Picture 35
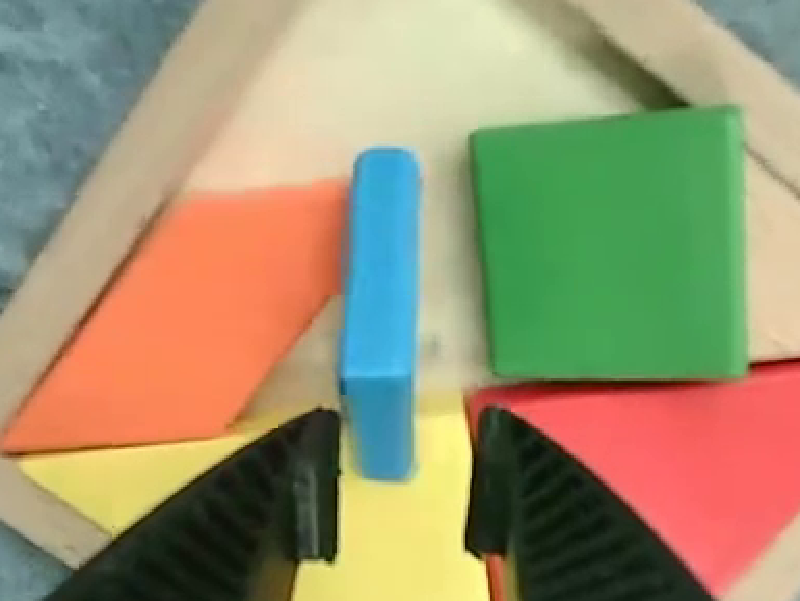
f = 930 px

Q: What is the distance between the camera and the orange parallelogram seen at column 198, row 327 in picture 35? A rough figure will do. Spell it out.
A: fourteen centimetres
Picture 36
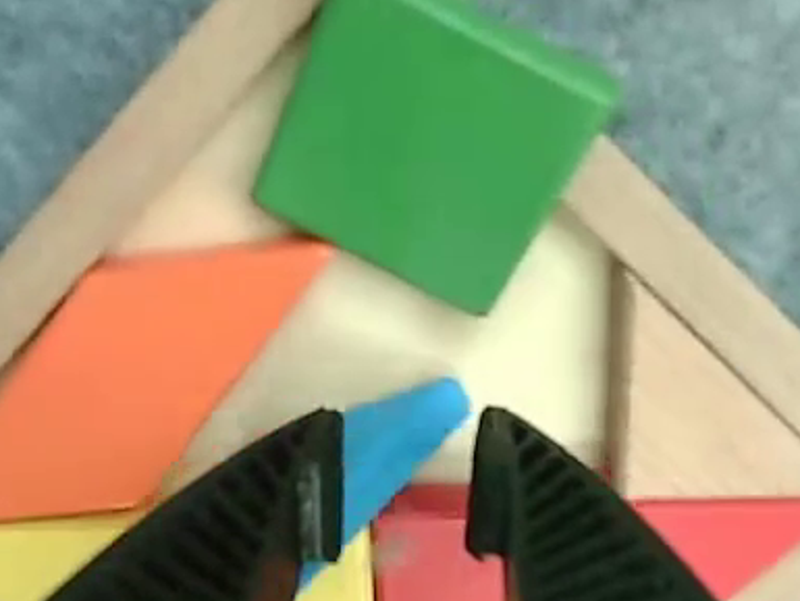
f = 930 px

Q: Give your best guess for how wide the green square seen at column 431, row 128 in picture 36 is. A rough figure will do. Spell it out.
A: four centimetres
